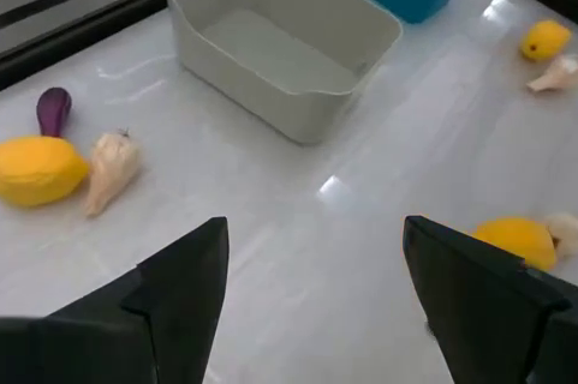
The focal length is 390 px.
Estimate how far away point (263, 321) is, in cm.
28.7
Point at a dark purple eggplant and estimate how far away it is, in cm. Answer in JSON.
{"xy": [54, 102], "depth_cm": 32.4}
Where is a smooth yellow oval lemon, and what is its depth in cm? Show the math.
Position in the image: (548, 36)
Edge pixels: (529, 31), (559, 50)
Span in the image = √((559 - 529)² + (50 - 31)²) = 36 px
Real span ≈ 4.6 cm
Depth = focal length · real span / span in the image = 390 · 4.6 / 36 = 49.8 cm
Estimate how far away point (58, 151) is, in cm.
28.7
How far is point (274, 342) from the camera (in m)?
0.281
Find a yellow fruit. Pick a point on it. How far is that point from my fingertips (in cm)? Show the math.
Where the fingertips would meet: pixel (314, 240), depth ≈ 11.0 cm
Yellow fruit: pixel (30, 168), depth ≈ 27.3 cm
Forward = object depth - fingertip depth = 27.3 - 11.0 = 16.3 cm
Right of the fingertips ≈ -18.5 cm
Down from the fingertips ≈ -2.1 cm
Straight-line distance = √(forward² + right² + down²) = √(16.3² + (-18.5)² + (-2.1)²) = 24.7 cm
